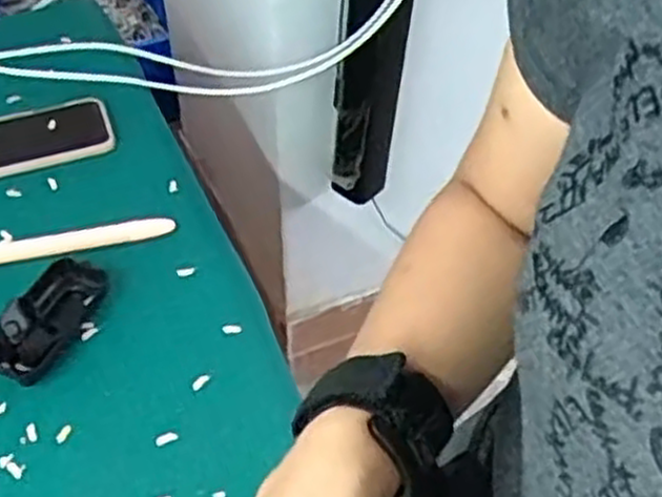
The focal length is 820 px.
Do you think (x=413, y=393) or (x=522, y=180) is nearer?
(x=413, y=393)

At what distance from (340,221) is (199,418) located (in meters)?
0.638

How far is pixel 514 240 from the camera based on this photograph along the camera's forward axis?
0.346 m

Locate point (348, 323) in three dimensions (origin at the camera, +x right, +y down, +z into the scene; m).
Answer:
(0.028, 0.123, 1.356)

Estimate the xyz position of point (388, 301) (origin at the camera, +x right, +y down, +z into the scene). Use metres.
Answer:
(0.024, 0.022, 0.340)

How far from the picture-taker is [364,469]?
280 millimetres

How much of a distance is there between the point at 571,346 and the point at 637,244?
34 mm

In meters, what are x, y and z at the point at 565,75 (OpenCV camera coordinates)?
(0.081, -0.060, 0.286)

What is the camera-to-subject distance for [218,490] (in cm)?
54.8

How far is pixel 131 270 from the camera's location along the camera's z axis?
2.166 ft

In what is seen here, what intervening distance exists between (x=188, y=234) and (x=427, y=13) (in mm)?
376

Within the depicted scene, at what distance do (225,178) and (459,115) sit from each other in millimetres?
300

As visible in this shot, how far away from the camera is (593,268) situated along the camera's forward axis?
222 mm

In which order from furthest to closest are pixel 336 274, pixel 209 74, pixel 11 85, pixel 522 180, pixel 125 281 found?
pixel 336 274 → pixel 209 74 → pixel 11 85 → pixel 125 281 → pixel 522 180

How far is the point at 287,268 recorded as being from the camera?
3.978ft

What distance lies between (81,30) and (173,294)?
1.740 ft

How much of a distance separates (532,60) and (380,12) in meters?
0.570

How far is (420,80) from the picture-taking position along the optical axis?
954 mm

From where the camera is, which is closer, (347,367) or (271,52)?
(347,367)

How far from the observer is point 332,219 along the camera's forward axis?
1.183 meters

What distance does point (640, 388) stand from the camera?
0.693 feet

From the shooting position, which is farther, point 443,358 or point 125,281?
point 125,281

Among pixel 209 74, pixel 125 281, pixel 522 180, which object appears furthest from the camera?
pixel 209 74
